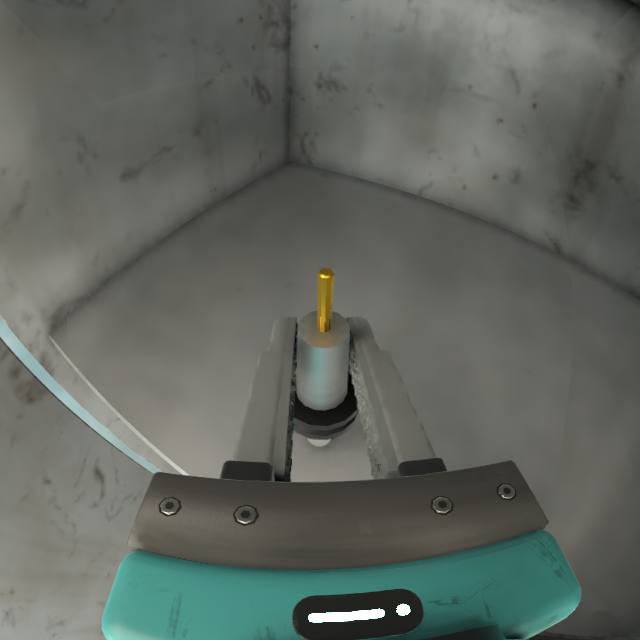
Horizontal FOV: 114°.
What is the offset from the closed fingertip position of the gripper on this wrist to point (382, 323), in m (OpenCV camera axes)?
(0.058, -0.003, 0.131)

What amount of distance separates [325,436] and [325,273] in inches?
3.72

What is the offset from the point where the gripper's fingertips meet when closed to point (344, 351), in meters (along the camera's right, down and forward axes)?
(0.010, 0.007, -0.033)

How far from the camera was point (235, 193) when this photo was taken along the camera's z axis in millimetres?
470

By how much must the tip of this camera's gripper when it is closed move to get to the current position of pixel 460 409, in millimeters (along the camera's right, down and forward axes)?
(114, 67, 71)

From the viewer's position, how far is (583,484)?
0.184m

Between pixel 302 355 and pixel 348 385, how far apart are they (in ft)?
0.149

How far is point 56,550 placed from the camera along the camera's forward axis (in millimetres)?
265

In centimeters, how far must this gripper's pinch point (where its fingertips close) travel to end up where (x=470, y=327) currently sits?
20.0

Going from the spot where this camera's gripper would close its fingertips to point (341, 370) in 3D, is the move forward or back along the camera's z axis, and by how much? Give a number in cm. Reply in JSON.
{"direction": "back", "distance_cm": 2.5}

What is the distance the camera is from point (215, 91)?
340mm

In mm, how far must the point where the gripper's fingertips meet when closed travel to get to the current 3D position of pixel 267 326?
132

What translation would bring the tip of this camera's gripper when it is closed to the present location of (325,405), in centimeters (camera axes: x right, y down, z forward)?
(0.2, 3.7, -1.1)

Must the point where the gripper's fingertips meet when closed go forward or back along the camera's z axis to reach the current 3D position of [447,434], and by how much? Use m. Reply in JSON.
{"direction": "forward", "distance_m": 0.057}

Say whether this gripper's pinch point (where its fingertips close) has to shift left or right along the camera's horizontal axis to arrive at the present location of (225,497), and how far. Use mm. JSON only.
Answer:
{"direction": "left", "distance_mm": 19}

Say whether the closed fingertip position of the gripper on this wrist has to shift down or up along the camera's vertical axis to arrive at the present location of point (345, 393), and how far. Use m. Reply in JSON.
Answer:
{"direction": "down", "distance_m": 0.032}

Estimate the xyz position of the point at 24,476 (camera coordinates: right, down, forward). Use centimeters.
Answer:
(-35.7, 18.9, 23.7)

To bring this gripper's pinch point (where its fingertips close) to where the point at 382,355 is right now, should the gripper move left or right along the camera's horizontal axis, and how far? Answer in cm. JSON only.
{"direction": "right", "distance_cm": 2.4}

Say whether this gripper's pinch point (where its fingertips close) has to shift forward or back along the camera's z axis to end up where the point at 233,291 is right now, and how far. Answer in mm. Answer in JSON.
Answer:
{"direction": "forward", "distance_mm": 152}

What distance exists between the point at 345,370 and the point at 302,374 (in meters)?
0.020
